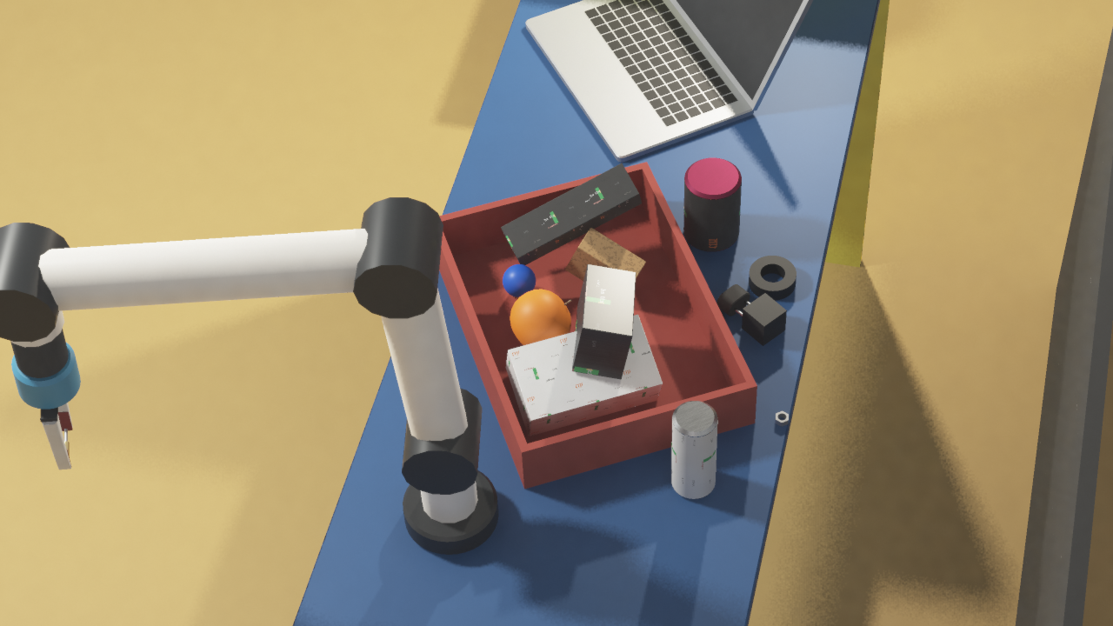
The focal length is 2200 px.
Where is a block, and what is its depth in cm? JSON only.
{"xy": [763, 319], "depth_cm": 277.8}
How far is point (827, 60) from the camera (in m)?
3.132
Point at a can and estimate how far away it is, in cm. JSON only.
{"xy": [712, 204], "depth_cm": 283.1}
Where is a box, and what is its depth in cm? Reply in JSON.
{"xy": [604, 322], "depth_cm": 265.1}
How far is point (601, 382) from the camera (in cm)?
268.7
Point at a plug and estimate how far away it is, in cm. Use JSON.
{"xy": [733, 300], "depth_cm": 281.7}
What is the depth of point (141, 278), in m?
2.281
